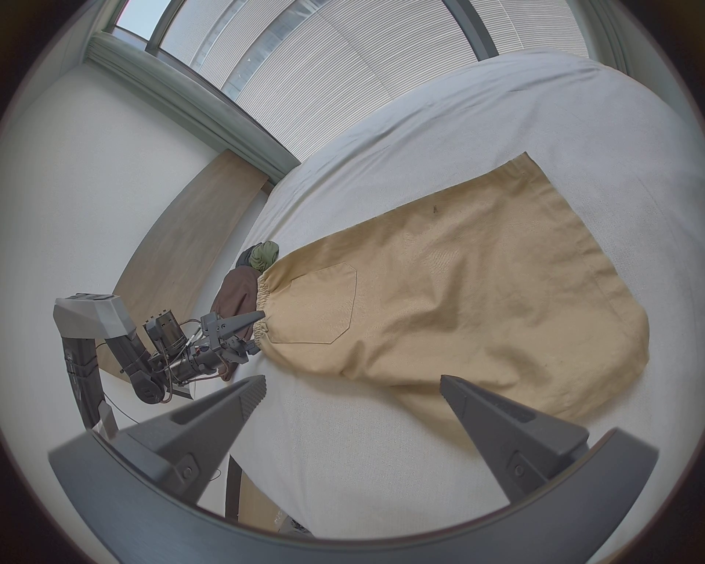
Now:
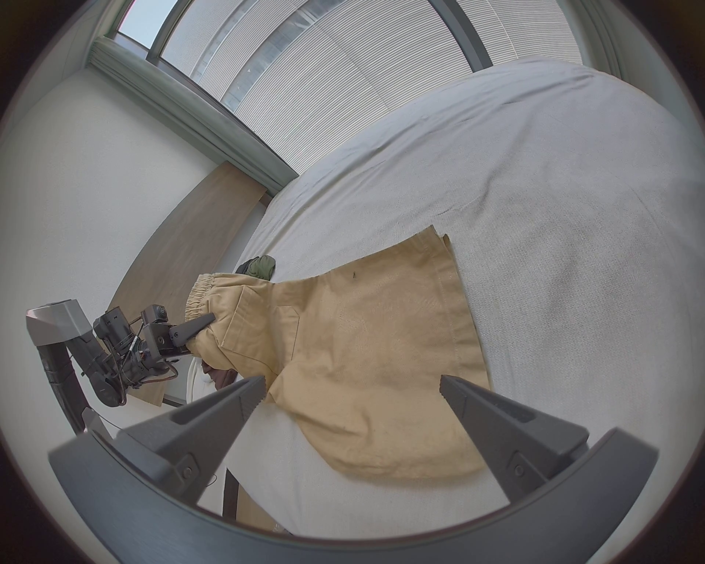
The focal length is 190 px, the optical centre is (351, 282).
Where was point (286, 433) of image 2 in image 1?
[291, 415]
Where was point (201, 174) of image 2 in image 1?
[202, 163]
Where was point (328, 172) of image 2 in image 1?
[331, 158]
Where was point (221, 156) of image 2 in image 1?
[222, 145]
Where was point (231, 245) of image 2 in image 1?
[234, 233]
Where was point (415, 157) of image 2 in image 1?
[421, 141]
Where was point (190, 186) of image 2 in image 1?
[191, 175]
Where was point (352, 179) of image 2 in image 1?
[356, 164]
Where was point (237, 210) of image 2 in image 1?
[239, 199]
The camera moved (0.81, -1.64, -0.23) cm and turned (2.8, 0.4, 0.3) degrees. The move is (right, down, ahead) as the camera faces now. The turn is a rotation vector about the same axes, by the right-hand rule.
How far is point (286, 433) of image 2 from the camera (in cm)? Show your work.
Same point in image 1: (291, 415)
Lens distortion: too large to triangulate
Estimated depth: about 22.1 cm
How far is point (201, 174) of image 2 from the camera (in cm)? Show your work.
Same point in image 1: (202, 163)
Lens distortion: too large to triangulate
Estimated depth: about 98.8 cm
